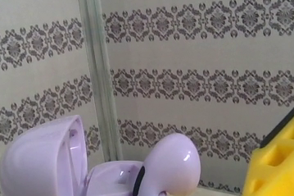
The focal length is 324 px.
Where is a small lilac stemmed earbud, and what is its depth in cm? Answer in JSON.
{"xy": [168, 165], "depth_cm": 7.4}
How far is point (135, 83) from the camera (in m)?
0.774
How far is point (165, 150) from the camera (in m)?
0.076
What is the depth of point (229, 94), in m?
0.656
